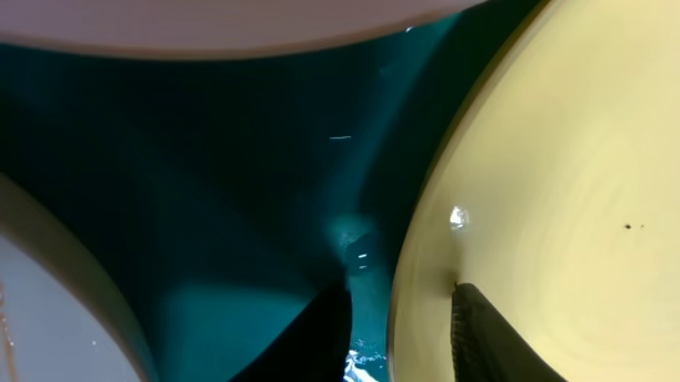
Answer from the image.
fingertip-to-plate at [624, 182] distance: 2.4 in.
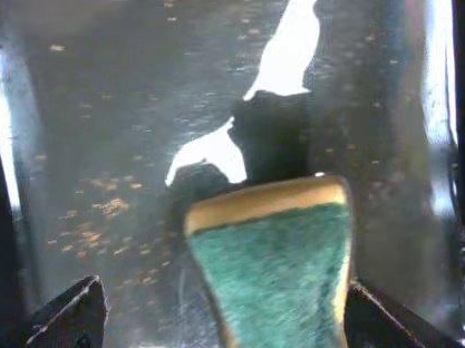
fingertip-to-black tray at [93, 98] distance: 3.5 in.
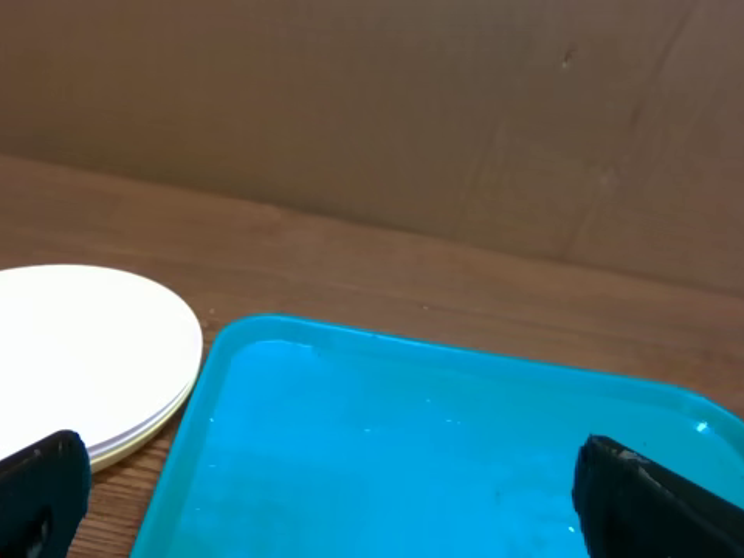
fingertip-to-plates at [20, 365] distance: 11.6 in.
